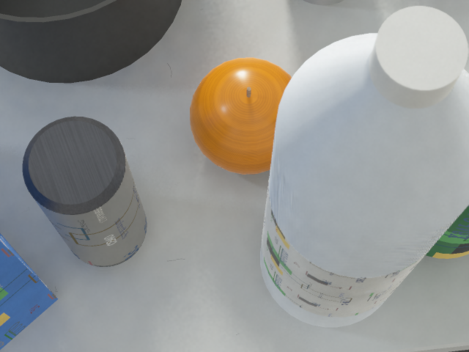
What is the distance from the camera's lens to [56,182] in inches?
18.73

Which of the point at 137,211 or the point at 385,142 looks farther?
the point at 137,211

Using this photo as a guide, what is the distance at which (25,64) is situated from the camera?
61.2cm

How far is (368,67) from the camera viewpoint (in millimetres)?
321

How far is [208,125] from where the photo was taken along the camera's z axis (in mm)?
568

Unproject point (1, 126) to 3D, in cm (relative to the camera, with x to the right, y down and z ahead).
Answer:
(-15.6, -3.3, 62.8)

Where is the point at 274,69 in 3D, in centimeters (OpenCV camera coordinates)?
(2.5, -6.5, 57.7)

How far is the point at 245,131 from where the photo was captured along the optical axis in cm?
56.0

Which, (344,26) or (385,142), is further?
(344,26)

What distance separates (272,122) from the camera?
562mm

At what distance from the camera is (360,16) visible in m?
0.653

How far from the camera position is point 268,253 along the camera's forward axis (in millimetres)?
522

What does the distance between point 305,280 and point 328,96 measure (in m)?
0.157

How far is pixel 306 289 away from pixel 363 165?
6.63 inches

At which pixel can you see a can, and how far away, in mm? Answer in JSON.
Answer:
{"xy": [86, 189], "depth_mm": 475}

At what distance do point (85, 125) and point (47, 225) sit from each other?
0.142 metres

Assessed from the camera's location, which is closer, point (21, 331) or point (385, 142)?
point (385, 142)

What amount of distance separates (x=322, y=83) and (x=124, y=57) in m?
0.294
